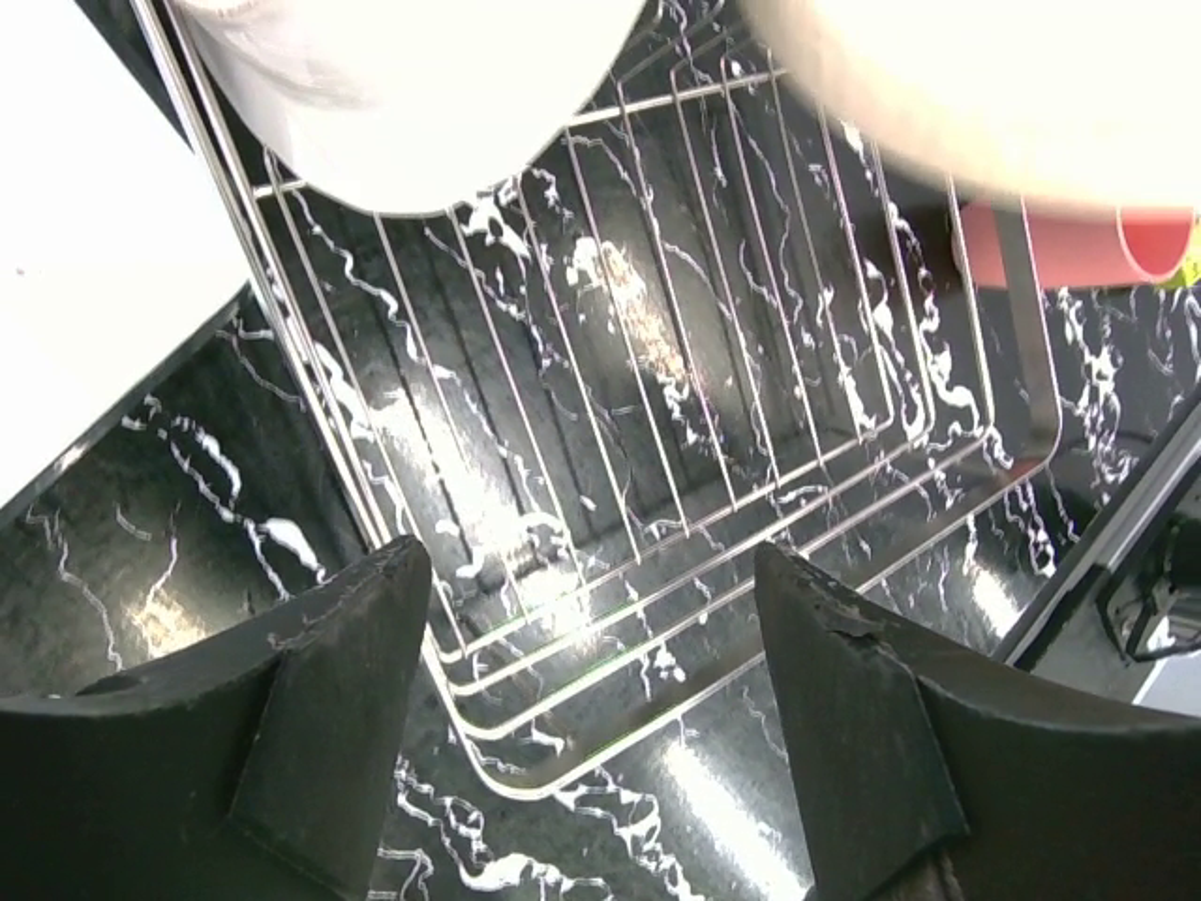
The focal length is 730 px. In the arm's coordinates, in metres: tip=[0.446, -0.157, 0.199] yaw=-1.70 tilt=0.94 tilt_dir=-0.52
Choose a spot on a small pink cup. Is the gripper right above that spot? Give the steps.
Small pink cup: at (1115, 248)
Spot straight below the gripper: (395, 490)
Gap right in the picture ≈ 0.338 m
Gap up in the picture ≈ 0.124 m
Picture right, in the arm's axes = (cos(yaw), sin(yaw)) = (cos(-1.70), sin(-1.70)) = (-0.129, -0.992)
Picture up, in the arm's axes = (-sin(yaw), cos(yaw)) = (0.992, -0.129)
Move = gap right · picture right + gap up · picture up = 0.338 · (-0.129, -0.992) + 0.124 · (0.992, -0.129) = (0.079, -0.351) m
Target = tip + move = (0.446, -0.157) + (0.079, -0.351) = (0.525, -0.508) m
Length of the move = √(0.079² + (-0.351)²) = 0.360 m
Lined up (within 0.02 m)? 0.360 ≥ 0.02, so no
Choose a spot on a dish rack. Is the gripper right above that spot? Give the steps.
Dish rack: at (661, 365)
Spot straight below the gripper: (395, 490)
Gap right in the picture ≈ 0.131 m
Gap up in the picture ≈ 0.060 m
Picture right, in the arm's axes = (cos(yaw), sin(yaw)) = (cos(-1.70), sin(-1.70)) = (-0.129, -0.992)
Picture up, in the arm's axes = (-sin(yaw), cos(yaw)) = (0.992, -0.129)
Move = gap right · picture right + gap up · picture up = 0.131 · (-0.129, -0.992) + 0.060 · (0.992, -0.129) = (0.043, -0.138) m
Target = tip + move = (0.446, -0.157) + (0.043, -0.138) = (0.489, -0.295) m
Length of the move = √(0.043² + (-0.138)²) = 0.145 m
Lined up (within 0.02 m)? 0.145 ≥ 0.02, so no
